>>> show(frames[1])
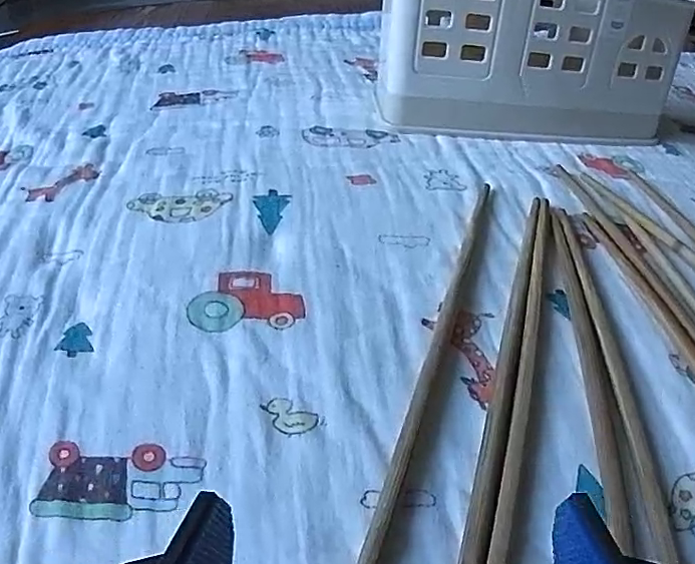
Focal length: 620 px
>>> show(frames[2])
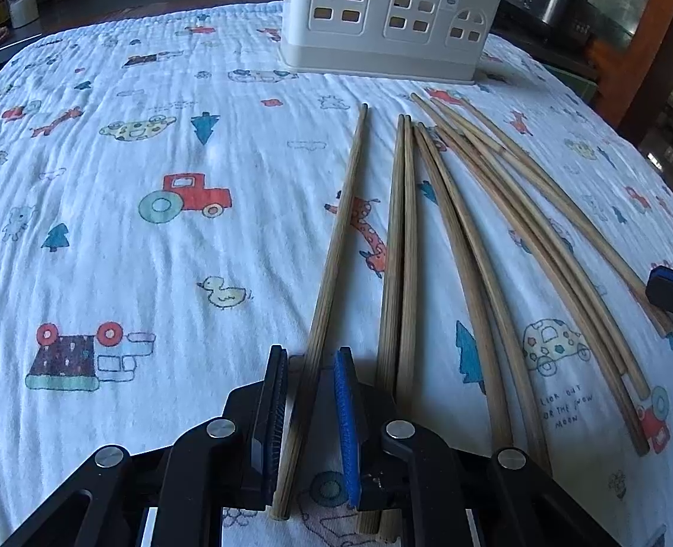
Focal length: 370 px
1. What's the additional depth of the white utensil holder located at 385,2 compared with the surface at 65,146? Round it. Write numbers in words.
five centimetres
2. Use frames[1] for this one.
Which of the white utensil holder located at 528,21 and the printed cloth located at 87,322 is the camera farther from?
the white utensil holder
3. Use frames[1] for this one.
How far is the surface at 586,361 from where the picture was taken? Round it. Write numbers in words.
twenty-two centimetres
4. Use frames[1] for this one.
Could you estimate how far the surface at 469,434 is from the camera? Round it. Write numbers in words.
twenty centimetres
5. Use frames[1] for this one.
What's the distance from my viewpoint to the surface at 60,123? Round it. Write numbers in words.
thirty-seven centimetres
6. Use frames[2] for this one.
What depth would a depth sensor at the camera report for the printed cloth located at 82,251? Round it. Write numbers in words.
fourteen centimetres
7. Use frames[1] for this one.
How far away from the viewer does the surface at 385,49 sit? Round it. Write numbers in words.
thirty-five centimetres
